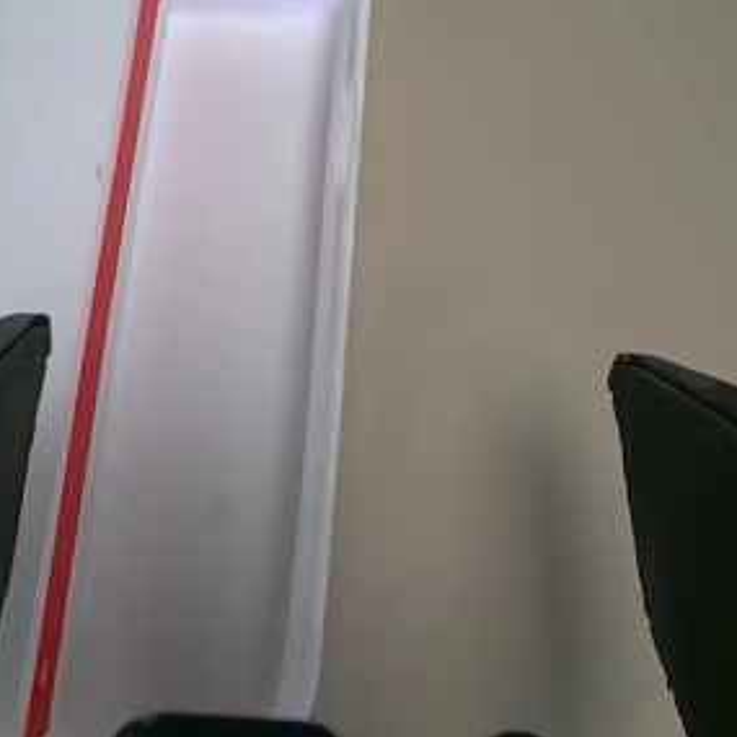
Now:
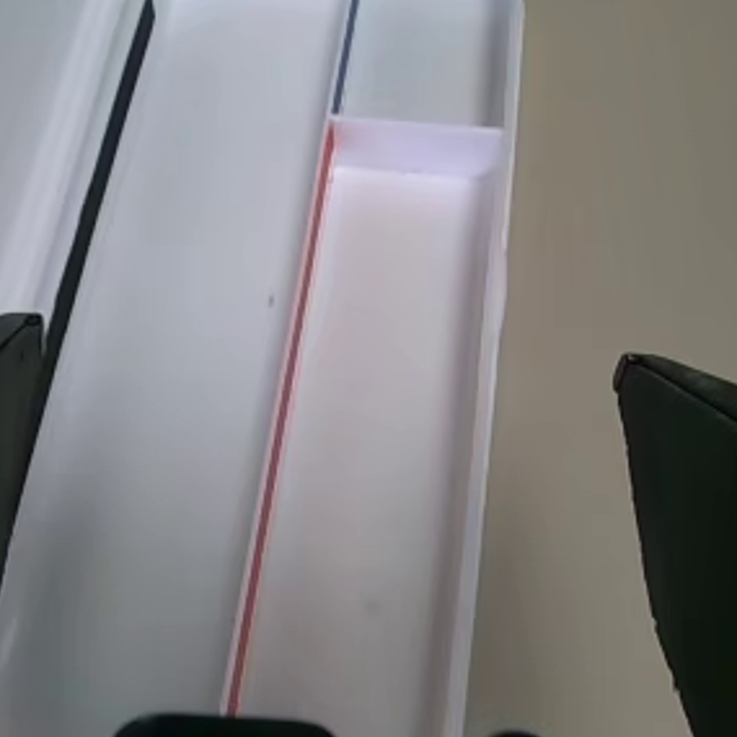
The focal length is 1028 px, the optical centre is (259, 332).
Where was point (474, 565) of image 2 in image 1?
[331, 454]
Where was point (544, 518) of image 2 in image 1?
[413, 395]
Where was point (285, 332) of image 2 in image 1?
[111, 206]
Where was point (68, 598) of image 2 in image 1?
out of view
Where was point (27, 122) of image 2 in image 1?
out of view
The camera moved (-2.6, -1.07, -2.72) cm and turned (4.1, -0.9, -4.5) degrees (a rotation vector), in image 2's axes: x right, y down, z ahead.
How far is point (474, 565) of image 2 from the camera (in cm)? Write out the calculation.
In image 1: (331, 454)
Lens distortion: small
Corrected for the turn = (331, 454) rotated by (-4.1, 0.9, 4.5) degrees = (335, 535)
Disparity in x = 335 - 474 = -139 px
Pixels from centre = 335 - 259 = 76 px
Depth = (focal length * move right - pixels from centre * move ahead) / disparity = (1028 * (-2.6) - 76 * (-2.72)) / (-139) = (-2672.8 - (-206.72)) / (-139) = -2466.08 / (-139) = 17.7 cm
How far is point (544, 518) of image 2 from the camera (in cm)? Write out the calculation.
In image 1: (413, 395)
Lens distortion: small
Corrected for the turn = (413, 395) rotated by (-4.1, 0.9, 4.5) degrees = (422, 482)
Disparity in x = 422 - 544 = -122 px
Pixels from centre = 422 - 259 = 163 px
Depth = (focal length * move right - pixels from centre * move ahead) / disparity = (1028 * (-2.6) - 163 * (-2.72)) / (-122) = (-2672.8 - (-443.36)) / (-122) = -2229.44 / (-122) = 18.3 cm
